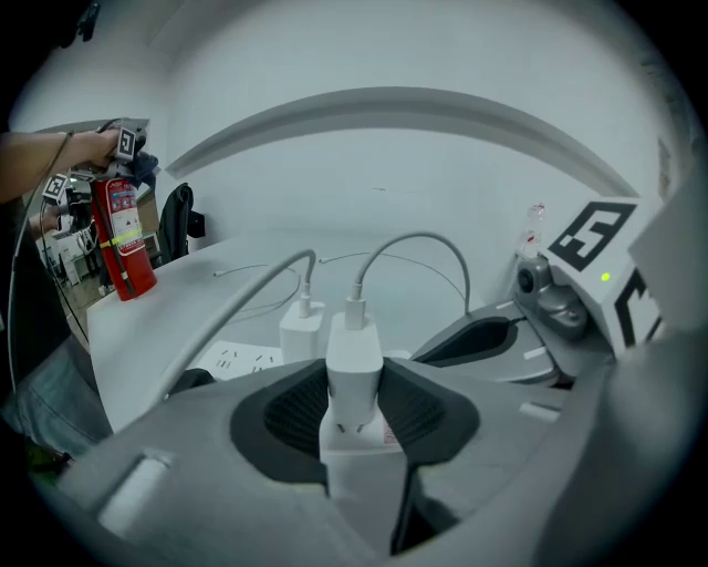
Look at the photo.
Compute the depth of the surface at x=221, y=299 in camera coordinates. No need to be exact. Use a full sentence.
The estimated depth of the surface at x=221, y=299 from the camera is 28 cm.
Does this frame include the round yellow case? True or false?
false
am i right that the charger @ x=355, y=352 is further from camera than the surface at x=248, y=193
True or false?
false
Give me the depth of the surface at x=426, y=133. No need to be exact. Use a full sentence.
The z-distance from the camera to the surface at x=426, y=133 is 65 cm.
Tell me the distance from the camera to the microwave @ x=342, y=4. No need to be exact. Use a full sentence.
This photo doesn't show any microwave.
